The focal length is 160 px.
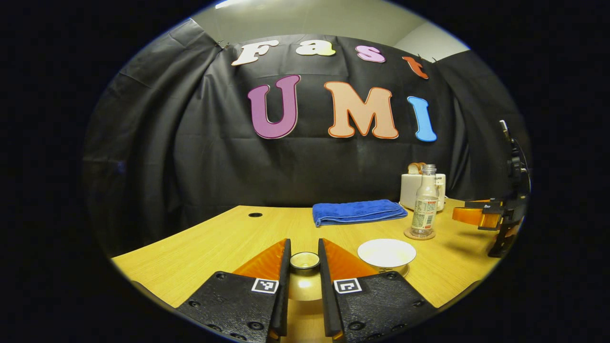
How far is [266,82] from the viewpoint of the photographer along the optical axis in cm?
62.0

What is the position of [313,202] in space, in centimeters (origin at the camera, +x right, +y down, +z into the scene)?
(4.4, 13.9, 64.9)

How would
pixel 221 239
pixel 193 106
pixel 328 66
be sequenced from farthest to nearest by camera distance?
pixel 328 66
pixel 193 106
pixel 221 239

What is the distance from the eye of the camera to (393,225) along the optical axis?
379mm

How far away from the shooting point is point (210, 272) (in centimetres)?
16.1

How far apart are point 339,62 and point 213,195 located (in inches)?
38.73

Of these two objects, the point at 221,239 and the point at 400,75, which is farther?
the point at 400,75

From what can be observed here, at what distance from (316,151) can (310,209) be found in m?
0.278

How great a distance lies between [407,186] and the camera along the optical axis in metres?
0.532

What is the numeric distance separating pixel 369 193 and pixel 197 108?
88.8 cm

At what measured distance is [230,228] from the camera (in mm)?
381

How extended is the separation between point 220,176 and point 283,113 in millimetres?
414

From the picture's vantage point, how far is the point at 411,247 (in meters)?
0.153

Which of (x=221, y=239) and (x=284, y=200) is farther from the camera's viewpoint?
(x=284, y=200)

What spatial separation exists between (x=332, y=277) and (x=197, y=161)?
2.156 feet

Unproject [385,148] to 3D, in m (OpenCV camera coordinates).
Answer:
(0.363, -0.129, 0.601)

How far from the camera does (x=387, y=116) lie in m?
0.587

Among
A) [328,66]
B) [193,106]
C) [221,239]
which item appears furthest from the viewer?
[328,66]

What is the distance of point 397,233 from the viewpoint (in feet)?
1.044

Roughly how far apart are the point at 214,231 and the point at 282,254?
1.117 ft

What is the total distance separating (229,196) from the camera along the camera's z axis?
64.0 cm

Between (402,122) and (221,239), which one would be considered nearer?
(221,239)

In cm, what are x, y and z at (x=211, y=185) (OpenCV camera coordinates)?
(-40.3, 5.5, 57.8)
